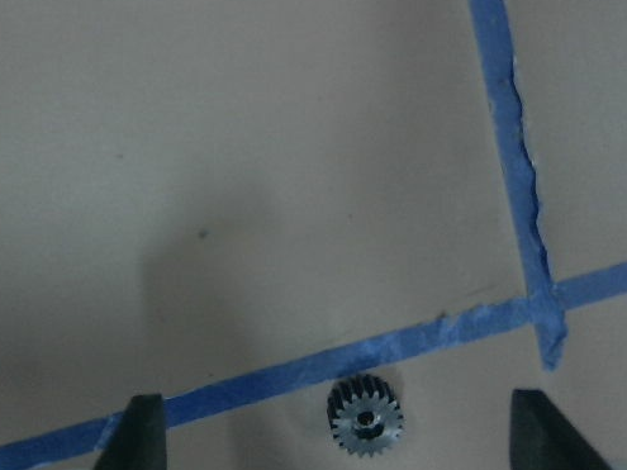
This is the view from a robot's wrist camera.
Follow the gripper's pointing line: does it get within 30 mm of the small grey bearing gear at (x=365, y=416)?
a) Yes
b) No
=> a
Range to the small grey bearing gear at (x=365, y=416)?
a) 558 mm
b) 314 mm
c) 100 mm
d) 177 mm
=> d
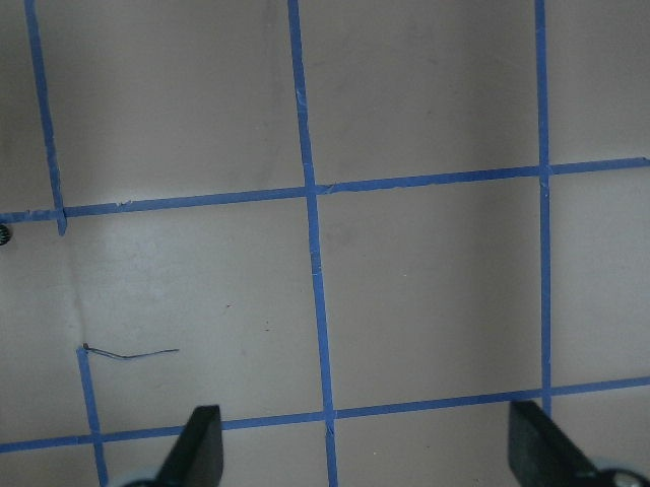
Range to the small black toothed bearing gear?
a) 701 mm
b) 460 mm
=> b
